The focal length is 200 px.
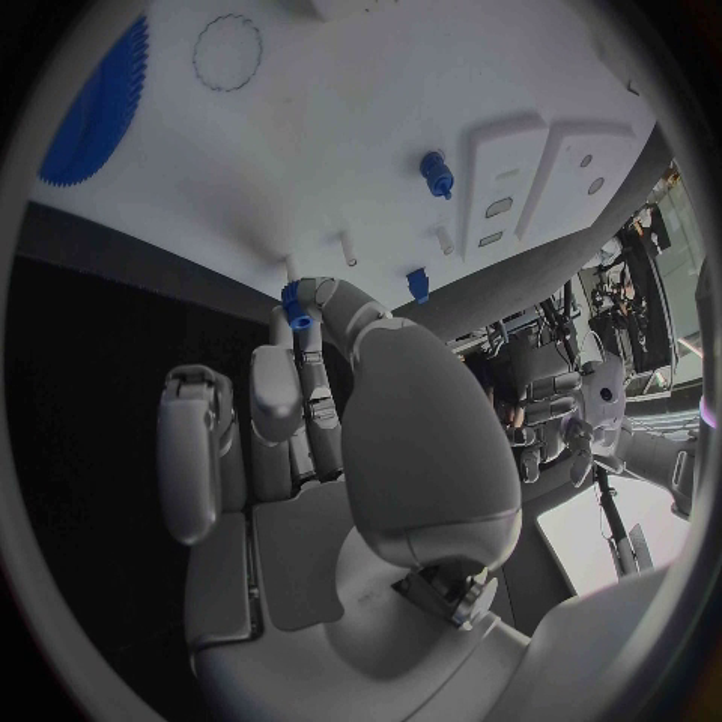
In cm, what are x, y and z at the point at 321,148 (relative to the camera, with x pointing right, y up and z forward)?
(-1.4, 7.2, 6.7)

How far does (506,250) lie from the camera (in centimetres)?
17.3

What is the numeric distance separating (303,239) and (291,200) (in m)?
0.03

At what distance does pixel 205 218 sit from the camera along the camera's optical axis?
0.240 feet

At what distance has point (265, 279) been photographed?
0.13 m

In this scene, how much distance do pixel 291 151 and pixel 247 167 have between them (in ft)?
0.06

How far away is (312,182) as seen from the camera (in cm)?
8.1

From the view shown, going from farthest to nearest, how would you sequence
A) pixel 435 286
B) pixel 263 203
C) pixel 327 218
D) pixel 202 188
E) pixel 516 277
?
pixel 516 277 → pixel 435 286 → pixel 327 218 → pixel 263 203 → pixel 202 188

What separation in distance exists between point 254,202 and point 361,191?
55 mm

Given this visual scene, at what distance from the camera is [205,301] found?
13.0 cm

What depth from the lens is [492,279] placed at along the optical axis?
0.25 m

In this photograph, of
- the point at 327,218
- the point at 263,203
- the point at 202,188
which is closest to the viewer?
the point at 202,188

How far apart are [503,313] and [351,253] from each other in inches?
21.54

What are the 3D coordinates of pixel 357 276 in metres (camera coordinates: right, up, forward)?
(0.002, 0.057, 0.165)

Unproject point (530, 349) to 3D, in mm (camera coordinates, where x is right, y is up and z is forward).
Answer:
(1246, 64, 1124)

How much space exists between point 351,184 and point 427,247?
91mm

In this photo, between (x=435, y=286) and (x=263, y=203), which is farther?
(x=435, y=286)

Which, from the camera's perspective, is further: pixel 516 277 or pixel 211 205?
pixel 516 277

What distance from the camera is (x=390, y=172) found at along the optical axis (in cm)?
8.6

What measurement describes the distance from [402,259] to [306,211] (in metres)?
0.09

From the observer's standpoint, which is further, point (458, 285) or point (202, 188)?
point (458, 285)

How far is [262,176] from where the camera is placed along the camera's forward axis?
0.07 metres

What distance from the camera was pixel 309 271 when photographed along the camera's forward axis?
14.1 centimetres
